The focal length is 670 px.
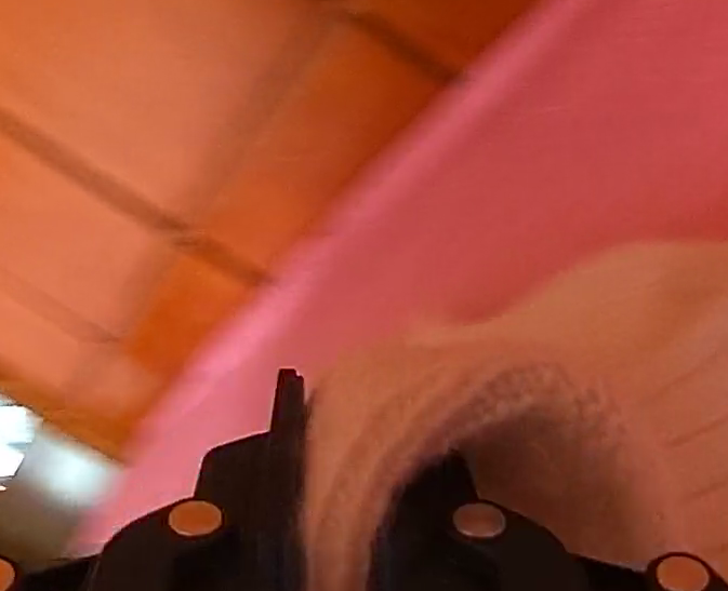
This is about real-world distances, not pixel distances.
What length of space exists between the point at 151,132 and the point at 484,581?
2.243 feet

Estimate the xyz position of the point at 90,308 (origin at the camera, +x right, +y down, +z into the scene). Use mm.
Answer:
(-399, 24, 925)

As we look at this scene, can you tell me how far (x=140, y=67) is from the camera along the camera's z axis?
2.044ft

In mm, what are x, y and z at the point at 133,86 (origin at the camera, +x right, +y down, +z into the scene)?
(-238, -214, 641)

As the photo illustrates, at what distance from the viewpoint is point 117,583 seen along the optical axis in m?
0.065

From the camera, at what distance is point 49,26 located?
23.83 inches

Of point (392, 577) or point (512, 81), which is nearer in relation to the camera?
point (392, 577)

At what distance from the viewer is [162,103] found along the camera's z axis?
64.7 centimetres

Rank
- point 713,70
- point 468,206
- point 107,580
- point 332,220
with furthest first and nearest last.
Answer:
point 332,220 → point 468,206 → point 713,70 → point 107,580

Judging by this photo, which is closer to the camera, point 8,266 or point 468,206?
point 468,206

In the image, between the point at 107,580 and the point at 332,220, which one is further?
the point at 332,220

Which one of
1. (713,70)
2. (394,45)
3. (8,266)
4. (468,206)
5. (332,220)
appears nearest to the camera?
(713,70)

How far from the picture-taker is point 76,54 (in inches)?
24.60

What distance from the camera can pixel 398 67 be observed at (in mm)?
562

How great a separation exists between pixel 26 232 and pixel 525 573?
0.922 m

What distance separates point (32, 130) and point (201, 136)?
0.757ft

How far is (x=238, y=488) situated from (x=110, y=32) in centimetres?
63.2

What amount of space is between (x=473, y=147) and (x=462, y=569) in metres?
0.449

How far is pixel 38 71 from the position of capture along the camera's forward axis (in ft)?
2.131

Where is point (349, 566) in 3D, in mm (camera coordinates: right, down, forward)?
(-1, 33, 76)

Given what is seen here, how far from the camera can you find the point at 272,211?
71.7cm

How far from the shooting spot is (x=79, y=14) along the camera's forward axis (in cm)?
59.0

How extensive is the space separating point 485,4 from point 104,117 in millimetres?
427
